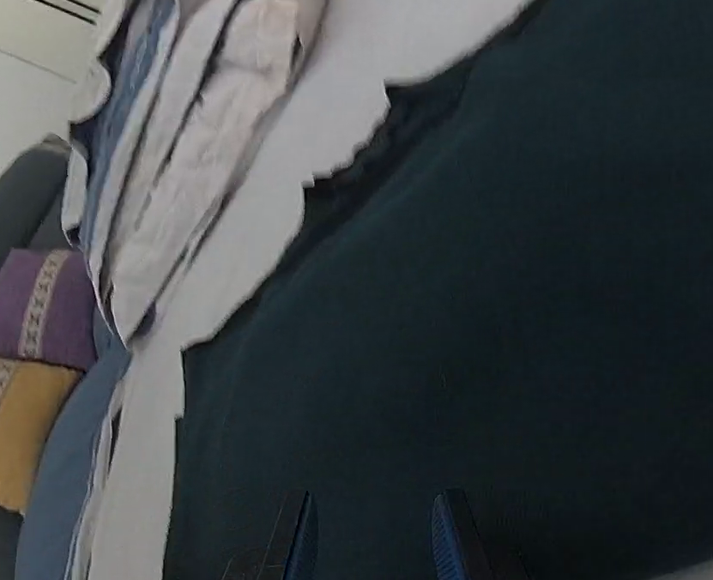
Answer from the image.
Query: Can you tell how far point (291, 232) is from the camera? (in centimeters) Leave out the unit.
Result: 43.6
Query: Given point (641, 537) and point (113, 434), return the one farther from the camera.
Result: point (113, 434)
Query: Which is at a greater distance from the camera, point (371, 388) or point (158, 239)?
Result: point (158, 239)
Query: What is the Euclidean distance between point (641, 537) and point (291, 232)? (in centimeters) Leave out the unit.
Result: 37.0
